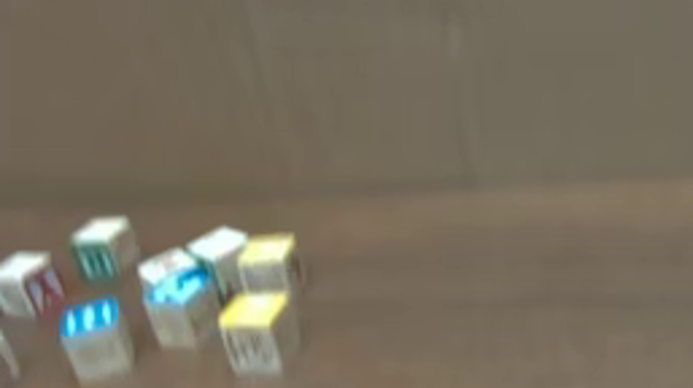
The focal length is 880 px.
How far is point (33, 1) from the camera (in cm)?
68.0
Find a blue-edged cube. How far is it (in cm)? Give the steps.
Position in the image: (93, 332)
Edge pixels: (85, 305), (108, 374)
Size in pixels = sqrt((108 - 85)^2 + (374 - 305)^2) = 73 px
Physical size: about 4.1 cm
Distance = focal length * physical size / size in pixels = 880 * 4.1 / 73 = 49.4 cm
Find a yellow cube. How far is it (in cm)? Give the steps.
Position in the image: (260, 319)
Edge pixels: (258, 295), (258, 373)
Size in pixels = 373 - 295 = 78 px
Physical size: about 4.1 cm
Distance = focal length * physical size / size in pixels = 880 * 4.1 / 78 = 46.3 cm
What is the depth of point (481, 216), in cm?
58.8
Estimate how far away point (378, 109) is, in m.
0.65
